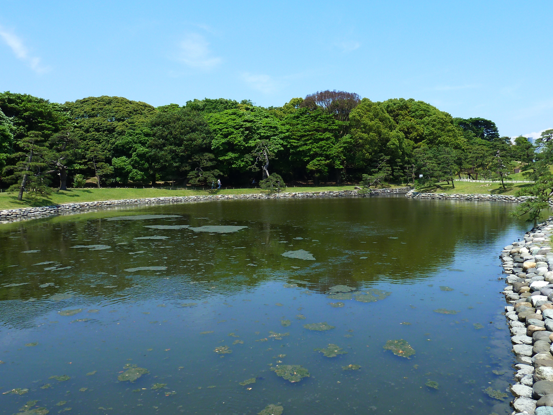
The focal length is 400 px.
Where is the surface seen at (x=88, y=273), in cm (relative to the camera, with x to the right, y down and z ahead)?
(-682, 239, 1498)

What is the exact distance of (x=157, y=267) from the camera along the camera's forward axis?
15.7m

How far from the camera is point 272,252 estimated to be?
59.4ft

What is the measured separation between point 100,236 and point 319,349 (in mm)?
18526

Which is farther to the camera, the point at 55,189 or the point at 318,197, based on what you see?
the point at 318,197

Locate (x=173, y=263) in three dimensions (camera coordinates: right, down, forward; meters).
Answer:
(-4.09, 2.23, 16.25)

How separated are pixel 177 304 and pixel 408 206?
32597 mm

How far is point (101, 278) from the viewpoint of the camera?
14.2 meters

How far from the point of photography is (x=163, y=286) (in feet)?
43.2

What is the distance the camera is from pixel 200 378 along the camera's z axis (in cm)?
728

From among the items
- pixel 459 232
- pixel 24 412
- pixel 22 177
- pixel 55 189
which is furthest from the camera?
pixel 55 189

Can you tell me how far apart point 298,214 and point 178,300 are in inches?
870

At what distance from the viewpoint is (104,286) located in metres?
13.3

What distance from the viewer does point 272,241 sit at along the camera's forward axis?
820 inches

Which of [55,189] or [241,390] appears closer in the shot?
[241,390]

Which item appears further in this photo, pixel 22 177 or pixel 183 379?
pixel 22 177

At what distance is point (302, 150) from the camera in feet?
199

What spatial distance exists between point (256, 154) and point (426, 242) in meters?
42.0

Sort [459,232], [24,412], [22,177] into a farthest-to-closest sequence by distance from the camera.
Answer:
[22,177] > [459,232] > [24,412]

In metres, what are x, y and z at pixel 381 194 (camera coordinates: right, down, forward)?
(15.33, -1.86, 57.66)

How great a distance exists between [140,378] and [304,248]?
12194mm

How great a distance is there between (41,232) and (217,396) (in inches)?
901

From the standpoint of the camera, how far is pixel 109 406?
6.59 m
